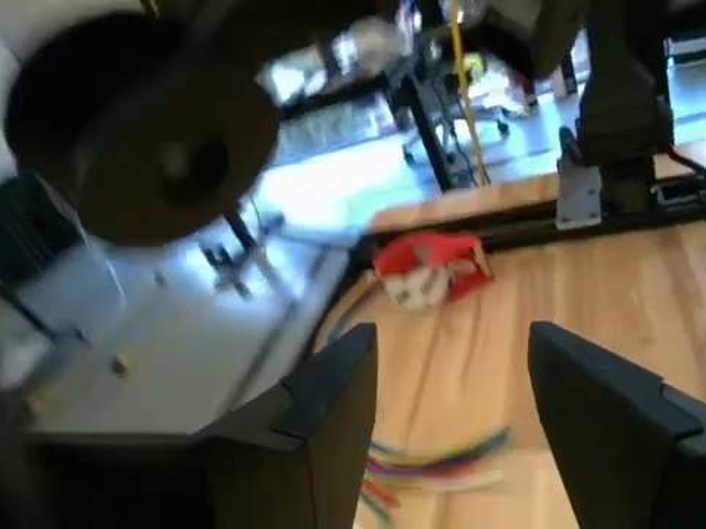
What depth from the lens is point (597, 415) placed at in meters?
0.07

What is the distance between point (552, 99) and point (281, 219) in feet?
6.64

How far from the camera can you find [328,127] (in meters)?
3.77

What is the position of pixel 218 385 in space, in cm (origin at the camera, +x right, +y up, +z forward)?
(-58.6, -53.6, 216.1)

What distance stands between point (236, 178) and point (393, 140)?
3.68 m

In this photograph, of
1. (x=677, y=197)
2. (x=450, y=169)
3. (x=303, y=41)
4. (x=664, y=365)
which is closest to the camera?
(x=303, y=41)

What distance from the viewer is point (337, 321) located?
23.46 inches

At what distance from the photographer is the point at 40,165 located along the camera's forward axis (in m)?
0.14

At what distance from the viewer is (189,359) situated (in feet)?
8.07

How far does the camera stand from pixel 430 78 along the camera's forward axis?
2.33 metres

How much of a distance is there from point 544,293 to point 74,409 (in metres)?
2.72

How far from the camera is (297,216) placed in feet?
10.99

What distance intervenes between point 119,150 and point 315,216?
122.54 inches

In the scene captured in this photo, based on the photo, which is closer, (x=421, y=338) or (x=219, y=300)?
(x=421, y=338)

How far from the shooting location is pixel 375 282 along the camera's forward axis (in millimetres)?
638

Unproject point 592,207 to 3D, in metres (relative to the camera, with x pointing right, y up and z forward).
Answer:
(0.283, 0.067, 0.537)

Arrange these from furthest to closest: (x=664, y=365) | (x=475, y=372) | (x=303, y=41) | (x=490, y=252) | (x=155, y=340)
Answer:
(x=155, y=340)
(x=490, y=252)
(x=475, y=372)
(x=664, y=365)
(x=303, y=41)

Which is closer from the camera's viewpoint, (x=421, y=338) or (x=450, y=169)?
(x=421, y=338)

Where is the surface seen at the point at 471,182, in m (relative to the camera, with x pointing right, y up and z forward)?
(0.659, 0.452, 2.588)

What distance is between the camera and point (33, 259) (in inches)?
162.93

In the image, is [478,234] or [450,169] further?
[450,169]

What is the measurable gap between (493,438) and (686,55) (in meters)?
2.94

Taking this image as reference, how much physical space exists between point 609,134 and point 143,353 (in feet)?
8.99
